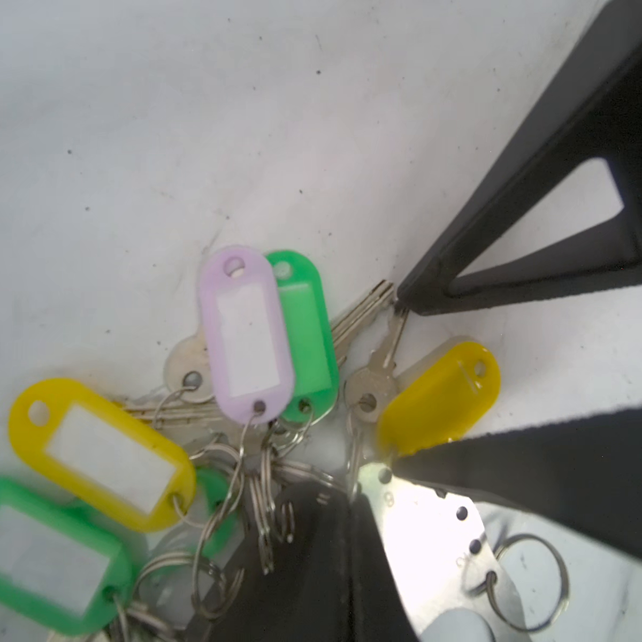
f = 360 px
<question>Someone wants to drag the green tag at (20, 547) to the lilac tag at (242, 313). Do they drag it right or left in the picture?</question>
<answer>right</answer>
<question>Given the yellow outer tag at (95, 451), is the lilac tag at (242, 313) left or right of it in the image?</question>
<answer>right</answer>
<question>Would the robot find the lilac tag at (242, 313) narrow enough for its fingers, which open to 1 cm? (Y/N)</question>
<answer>N</answer>
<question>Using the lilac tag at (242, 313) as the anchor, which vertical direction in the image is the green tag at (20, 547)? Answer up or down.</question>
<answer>down</answer>
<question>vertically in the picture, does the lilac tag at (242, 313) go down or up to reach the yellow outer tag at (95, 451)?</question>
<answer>down</answer>
